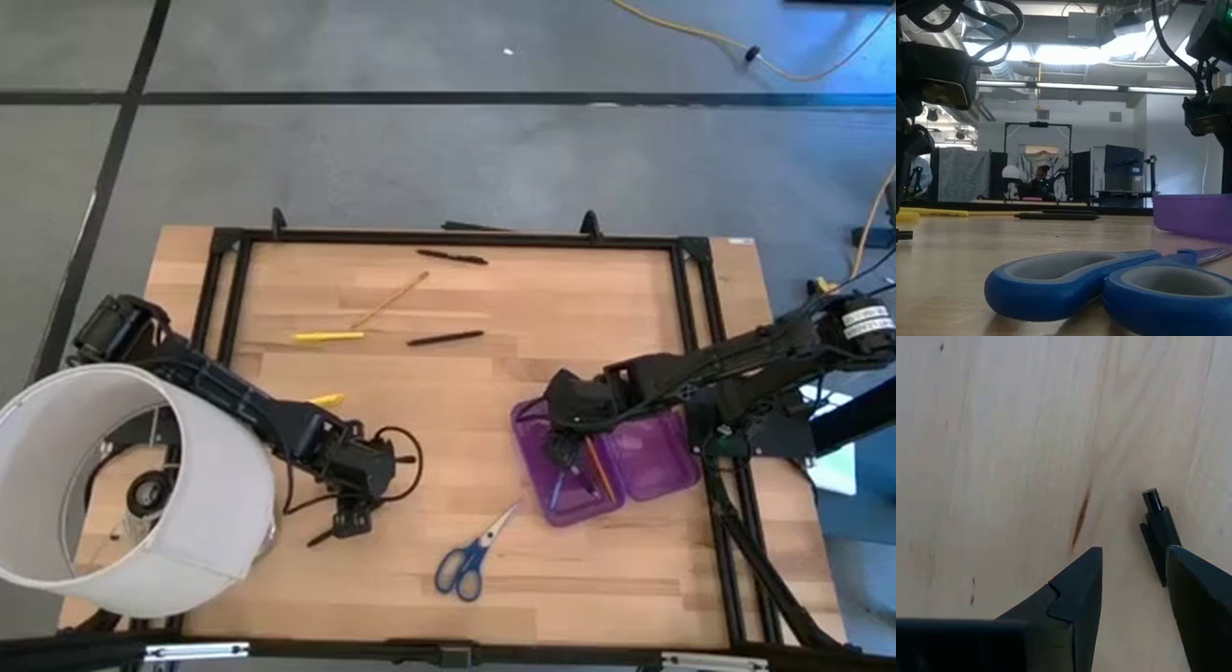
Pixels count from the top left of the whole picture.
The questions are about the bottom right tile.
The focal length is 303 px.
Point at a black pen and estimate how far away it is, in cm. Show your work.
Position in the image: (1156, 534)
Edges: (1146, 541), (1177, 531)
Size in pixels = √((1177 − 1146)² + (541 − 531)²) = 33 px
Actual size ≈ 1.5 cm
Distance from the camera = focal length × actual size / size in pixels = 303 × 1.5 / 33 = 13.8 cm
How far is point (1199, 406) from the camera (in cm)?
14.5
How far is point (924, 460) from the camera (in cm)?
11.9
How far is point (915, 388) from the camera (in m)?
0.118
